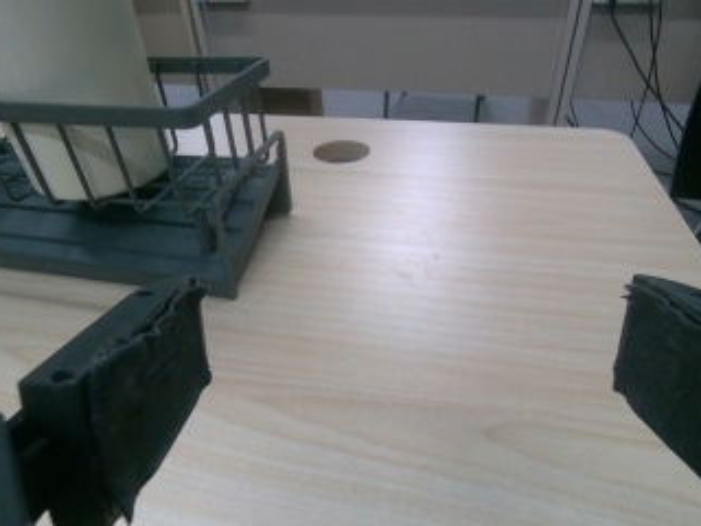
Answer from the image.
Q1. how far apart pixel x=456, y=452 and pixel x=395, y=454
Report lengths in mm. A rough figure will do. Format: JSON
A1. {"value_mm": 23}

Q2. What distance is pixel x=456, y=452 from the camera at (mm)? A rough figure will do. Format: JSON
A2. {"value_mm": 181}

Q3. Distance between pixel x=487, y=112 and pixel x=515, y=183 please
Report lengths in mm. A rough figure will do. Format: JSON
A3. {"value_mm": 2063}

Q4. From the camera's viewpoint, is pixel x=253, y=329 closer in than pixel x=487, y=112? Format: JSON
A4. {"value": true}

